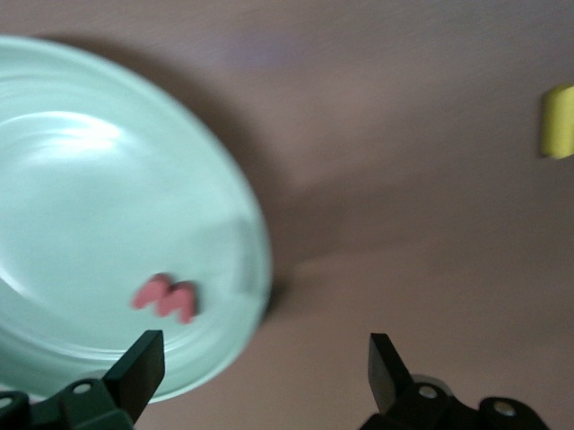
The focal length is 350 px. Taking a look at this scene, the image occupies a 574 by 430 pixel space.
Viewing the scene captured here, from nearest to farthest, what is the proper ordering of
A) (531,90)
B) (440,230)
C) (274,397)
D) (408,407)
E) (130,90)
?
(408,407)
(130,90)
(531,90)
(440,230)
(274,397)

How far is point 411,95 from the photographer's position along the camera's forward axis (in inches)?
6.41

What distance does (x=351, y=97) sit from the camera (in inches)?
6.40

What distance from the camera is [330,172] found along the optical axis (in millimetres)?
177

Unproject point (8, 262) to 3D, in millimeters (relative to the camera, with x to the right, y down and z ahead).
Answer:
(-156, 24, 191)

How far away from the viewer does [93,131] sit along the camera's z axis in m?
0.160

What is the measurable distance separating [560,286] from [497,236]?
59 millimetres

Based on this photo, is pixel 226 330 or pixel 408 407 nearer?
pixel 408 407

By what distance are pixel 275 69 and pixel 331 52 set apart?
0.085 ft

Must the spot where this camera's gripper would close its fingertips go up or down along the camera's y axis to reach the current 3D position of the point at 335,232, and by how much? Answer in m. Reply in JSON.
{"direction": "up", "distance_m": 0.055}

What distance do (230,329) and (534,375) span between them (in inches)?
8.45

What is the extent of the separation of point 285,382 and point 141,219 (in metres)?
0.148

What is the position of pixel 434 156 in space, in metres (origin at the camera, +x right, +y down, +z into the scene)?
(0.073, -0.032, 0.175)

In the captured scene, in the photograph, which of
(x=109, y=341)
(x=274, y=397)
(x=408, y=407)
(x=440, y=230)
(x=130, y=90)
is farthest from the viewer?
(x=274, y=397)

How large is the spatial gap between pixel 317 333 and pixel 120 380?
0.431 feet

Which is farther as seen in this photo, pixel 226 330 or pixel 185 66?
pixel 226 330

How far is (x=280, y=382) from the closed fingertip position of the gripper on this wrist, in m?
0.091

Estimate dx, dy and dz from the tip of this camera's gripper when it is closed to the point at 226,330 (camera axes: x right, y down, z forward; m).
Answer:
(-0.025, 0.001, 0.032)

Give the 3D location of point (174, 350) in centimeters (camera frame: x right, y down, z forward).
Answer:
(-7.1, 8.1, 21.2)

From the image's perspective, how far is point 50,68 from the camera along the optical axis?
0.141m

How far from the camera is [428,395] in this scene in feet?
0.336

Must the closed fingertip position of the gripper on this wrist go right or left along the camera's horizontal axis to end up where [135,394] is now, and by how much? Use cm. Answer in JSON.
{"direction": "left", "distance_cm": 4.5}

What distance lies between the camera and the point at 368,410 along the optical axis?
25.3 cm

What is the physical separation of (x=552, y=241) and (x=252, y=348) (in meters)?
0.191

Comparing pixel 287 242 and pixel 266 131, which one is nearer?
pixel 266 131

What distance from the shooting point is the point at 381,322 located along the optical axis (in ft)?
0.717

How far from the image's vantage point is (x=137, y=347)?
0.131m
